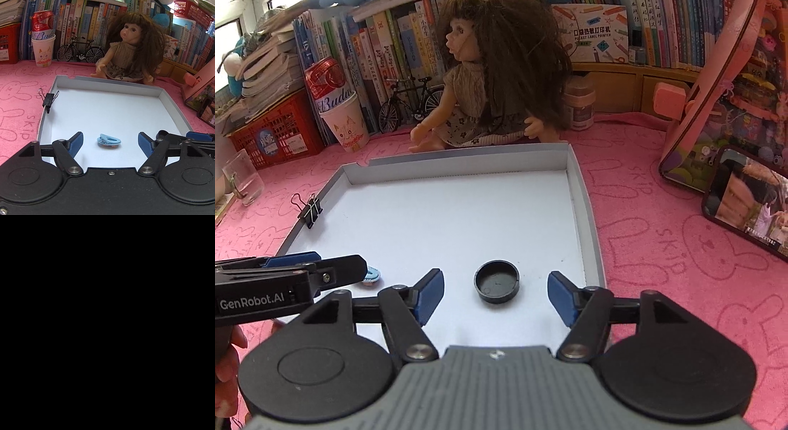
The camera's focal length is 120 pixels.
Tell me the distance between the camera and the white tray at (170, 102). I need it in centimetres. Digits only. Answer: 30.6
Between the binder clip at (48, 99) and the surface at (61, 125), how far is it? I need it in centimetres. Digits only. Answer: 5.0
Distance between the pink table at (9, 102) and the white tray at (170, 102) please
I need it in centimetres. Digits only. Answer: 39.7
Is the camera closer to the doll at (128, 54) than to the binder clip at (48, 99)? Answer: No
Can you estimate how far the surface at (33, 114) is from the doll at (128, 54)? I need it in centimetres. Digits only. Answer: 29.6
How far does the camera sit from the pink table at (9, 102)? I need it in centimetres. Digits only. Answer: 20.6
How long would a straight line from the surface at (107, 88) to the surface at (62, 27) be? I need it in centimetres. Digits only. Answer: 27.3
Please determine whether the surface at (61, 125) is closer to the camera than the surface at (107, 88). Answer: Yes
